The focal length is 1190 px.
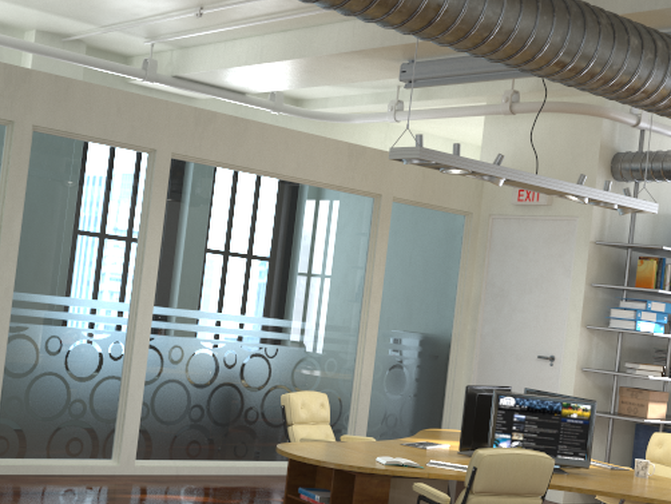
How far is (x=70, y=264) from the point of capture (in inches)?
411

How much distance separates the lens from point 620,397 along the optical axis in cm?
1296

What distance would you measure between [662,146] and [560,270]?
191 cm

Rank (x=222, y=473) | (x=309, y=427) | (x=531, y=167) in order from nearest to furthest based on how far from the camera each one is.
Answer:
(x=309, y=427) → (x=222, y=473) → (x=531, y=167)

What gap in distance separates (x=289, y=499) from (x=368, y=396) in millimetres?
4290

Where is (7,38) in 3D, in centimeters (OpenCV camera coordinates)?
(-335, -218, 1184)

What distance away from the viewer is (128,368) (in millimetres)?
10849

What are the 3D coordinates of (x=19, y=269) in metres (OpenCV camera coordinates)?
(-2.75, 0.15, 10.11)

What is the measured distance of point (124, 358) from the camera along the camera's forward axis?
1085cm

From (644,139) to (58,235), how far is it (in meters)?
6.67

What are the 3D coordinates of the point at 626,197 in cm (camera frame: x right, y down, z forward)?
(239, -45, 1014)

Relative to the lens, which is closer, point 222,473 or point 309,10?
point 309,10

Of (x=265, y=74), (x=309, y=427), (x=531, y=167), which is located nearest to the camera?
(x=309, y=427)

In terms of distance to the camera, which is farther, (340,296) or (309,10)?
(340,296)

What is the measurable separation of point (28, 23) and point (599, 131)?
6220 millimetres

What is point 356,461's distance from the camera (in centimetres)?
812

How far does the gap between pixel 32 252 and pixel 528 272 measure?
18.9 ft

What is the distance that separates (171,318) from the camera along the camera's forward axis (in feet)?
36.8

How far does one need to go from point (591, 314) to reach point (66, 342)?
566 cm

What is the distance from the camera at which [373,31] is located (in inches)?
428

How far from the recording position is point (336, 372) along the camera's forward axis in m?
12.7

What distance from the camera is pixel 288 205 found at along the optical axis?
12113 mm

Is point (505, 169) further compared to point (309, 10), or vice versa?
point (309, 10)
